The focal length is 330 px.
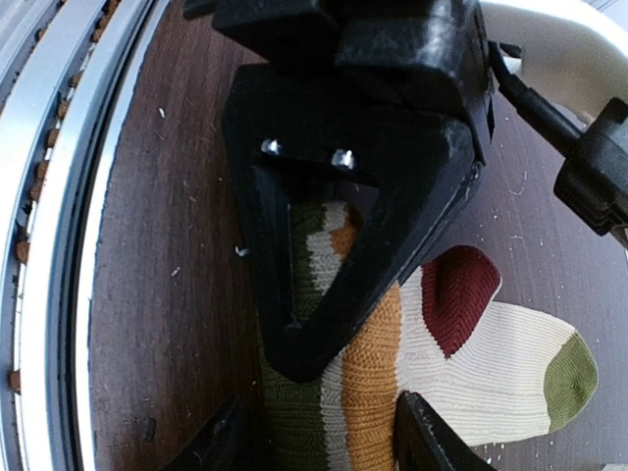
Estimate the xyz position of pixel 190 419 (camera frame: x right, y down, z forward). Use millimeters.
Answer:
(-41, 60, 90)

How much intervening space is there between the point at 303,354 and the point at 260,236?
3.3 centimetres

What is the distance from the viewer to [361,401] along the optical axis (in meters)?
0.080

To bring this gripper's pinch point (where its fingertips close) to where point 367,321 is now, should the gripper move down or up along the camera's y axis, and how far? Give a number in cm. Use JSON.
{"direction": "up", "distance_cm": 3.2}

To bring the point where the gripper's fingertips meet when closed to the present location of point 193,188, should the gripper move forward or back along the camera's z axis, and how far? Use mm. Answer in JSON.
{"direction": "forward", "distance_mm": 22}

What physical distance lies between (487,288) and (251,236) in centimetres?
11.2

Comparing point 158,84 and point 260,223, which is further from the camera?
point 158,84

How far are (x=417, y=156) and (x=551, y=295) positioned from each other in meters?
0.236

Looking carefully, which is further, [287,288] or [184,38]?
[184,38]

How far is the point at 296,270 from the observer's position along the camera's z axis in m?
0.090

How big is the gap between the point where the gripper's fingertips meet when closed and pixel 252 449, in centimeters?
3.0

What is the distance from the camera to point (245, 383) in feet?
0.334

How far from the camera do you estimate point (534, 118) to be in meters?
0.066

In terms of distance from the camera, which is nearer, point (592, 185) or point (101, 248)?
point (592, 185)

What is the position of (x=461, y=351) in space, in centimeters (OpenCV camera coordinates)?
(6.9, 5.7, 14.3)

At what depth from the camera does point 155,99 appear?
0.381 ft

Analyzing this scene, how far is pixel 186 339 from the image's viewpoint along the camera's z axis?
0.098 meters

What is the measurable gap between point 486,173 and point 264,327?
0.191m

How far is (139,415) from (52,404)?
2.9 centimetres

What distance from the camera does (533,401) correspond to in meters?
0.162

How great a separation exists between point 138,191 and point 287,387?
0.081 m

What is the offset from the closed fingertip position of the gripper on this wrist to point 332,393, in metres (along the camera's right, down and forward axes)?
(0.002, -0.012, -0.011)

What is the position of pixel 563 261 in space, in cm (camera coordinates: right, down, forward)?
(22.0, 2.5, 24.3)

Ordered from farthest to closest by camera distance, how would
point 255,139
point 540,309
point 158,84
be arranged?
point 540,309 > point 158,84 > point 255,139

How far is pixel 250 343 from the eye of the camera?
0.107 meters

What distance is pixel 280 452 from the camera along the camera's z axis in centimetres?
9.0

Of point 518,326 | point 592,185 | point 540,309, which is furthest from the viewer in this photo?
point 540,309
